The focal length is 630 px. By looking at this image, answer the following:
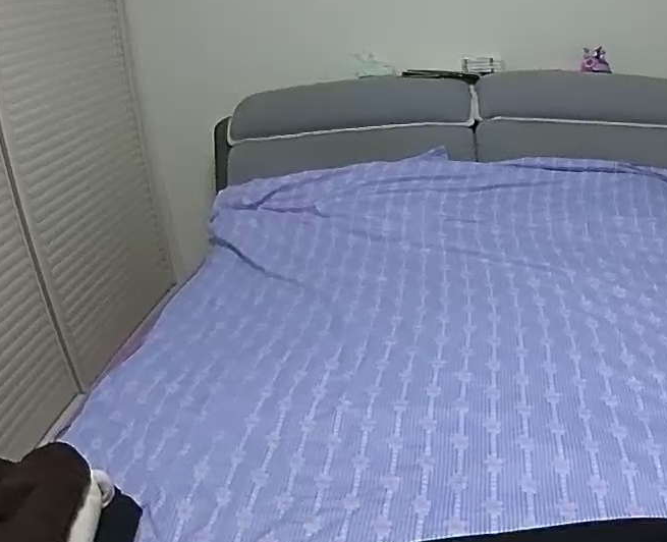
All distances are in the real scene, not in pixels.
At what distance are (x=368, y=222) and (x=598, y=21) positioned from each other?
4.435 ft

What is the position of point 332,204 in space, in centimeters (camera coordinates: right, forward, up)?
(-0.5, 196.8, 21.3)

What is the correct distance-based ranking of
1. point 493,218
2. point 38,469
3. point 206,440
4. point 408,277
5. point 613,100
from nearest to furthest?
point 38,469
point 206,440
point 408,277
point 493,218
point 613,100

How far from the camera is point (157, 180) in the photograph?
2.919 metres

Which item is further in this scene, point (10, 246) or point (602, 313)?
point (10, 246)

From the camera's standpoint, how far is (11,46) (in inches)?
73.75

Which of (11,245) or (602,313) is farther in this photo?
(11,245)

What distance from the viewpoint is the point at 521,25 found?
2311mm

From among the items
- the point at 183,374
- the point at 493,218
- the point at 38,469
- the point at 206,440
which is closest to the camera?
the point at 38,469

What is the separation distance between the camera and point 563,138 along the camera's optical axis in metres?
2.110

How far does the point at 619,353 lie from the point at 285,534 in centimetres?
74.4

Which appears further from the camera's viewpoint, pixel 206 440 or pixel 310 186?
pixel 310 186

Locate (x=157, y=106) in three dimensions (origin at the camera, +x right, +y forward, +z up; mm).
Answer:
(-820, 2777, 796)

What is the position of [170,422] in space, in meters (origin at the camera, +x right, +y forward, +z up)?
(-0.310, 1.117, -0.274)

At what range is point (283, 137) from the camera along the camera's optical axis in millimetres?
2370

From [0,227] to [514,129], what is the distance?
179.2cm

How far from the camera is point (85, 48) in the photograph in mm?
2318

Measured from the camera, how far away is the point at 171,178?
9.532 ft

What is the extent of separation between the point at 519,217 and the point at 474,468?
1.066m

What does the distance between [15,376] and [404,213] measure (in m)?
1.355

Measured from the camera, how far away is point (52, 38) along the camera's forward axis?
6.866 feet

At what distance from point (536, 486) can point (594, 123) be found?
5.466 ft

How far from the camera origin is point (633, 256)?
153.5 centimetres
